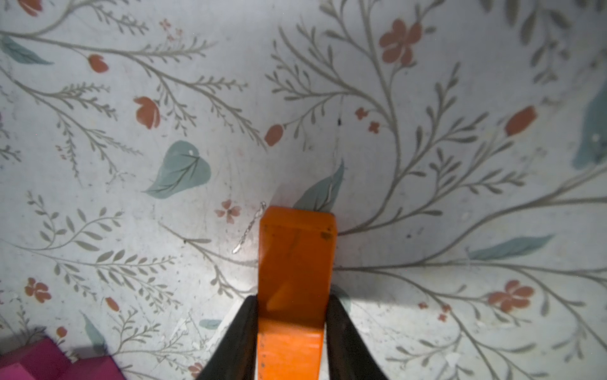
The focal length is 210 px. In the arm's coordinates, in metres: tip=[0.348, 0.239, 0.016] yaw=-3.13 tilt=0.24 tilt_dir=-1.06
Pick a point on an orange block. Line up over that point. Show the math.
Orange block: pixel (298, 234)
Spot straight below the gripper: (295, 308)
Offset right in the picture ~ 0.001 m
Offset up in the picture ~ 0.037 m
Picture right, in the arm's axes = (cos(yaw), sin(yaw)) = (cos(-3.13), sin(-3.13)) = (-1.000, -0.012)
Picture up, in the arm's axes = (-sin(yaw), cos(yaw)) = (0.012, -1.000)
Move = offset right * picture right + offset up * picture up = 0.001 * (-1.000, -0.012) + 0.037 * (0.012, -1.000) = (-0.001, -0.037) m
New position = tip + move = (0.348, 0.239) + (-0.001, -0.037) = (0.347, 0.202) m
Length of the move = sqrt((-0.001)**2 + (-0.037)**2) = 0.037 m
Lined up before moving (within 0.02 m)? 0.037 >= 0.02, so no
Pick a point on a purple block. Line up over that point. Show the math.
Purple block: pixel (93, 366)
Spot straight below the gripper: (295, 308)
Offset right in the picture ~ -0.124 m
Offset up in the picture ~ -0.060 m
Picture right, in the arm's axes = (cos(yaw), sin(yaw)) = (cos(-3.13), sin(-3.13)) = (-1.000, -0.012)
Picture up, in the arm's axes = (-sin(yaw), cos(yaw)) = (0.012, -1.000)
Move = offset right * picture right + offset up * picture up = -0.124 * (-1.000, -0.012) + (-0.060) * (0.012, -1.000) = (0.123, 0.061) m
New position = tip + move = (0.348, 0.239) + (0.123, 0.061) = (0.471, 0.300) m
Length of the move = sqrt(0.123**2 + 0.061**2) = 0.137 m
Lined up before moving (within 0.02 m)? 0.137 >= 0.02, so no
